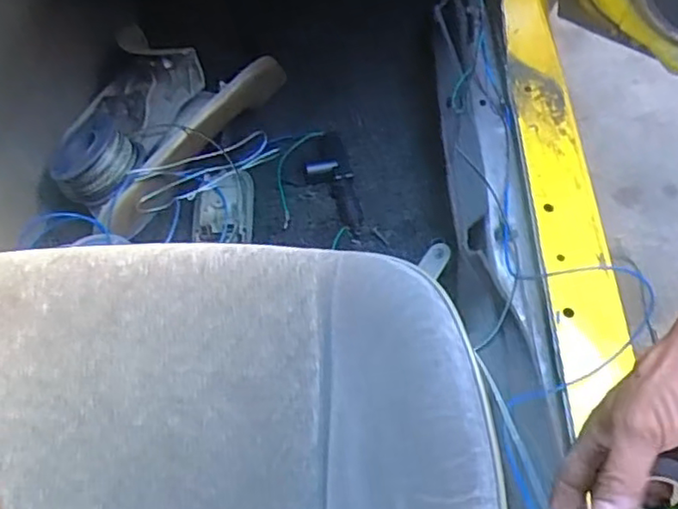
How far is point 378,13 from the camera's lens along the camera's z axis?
96.4cm

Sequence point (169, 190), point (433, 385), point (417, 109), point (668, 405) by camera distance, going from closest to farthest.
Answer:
point (668, 405)
point (433, 385)
point (169, 190)
point (417, 109)

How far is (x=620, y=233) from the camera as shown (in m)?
0.968

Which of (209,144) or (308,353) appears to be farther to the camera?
(209,144)

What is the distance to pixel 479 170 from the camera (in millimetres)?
680

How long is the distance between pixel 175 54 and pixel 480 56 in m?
0.364

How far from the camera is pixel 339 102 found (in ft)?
2.979

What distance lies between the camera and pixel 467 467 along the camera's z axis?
0.380 metres

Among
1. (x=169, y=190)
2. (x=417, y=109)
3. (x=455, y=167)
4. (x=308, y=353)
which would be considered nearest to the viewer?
(x=308, y=353)

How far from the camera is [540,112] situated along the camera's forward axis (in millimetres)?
731

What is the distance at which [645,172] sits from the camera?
40.34 inches

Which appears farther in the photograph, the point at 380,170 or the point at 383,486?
the point at 380,170

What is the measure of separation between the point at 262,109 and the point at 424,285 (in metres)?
0.475

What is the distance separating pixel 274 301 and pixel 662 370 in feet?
0.811

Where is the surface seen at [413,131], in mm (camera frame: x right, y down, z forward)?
(101, -167, 861)

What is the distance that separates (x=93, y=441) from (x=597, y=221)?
1.693 feet

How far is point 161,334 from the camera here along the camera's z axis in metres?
0.440

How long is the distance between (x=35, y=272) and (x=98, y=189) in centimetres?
31.7

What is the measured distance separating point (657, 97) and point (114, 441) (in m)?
1.034

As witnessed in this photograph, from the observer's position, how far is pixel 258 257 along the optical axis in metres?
0.462

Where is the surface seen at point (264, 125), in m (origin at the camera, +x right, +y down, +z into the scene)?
(-0.098, -0.170, 0.835)

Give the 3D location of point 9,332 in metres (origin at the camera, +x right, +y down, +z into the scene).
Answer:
(-0.229, 0.054, 0.443)

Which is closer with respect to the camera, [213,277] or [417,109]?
[213,277]
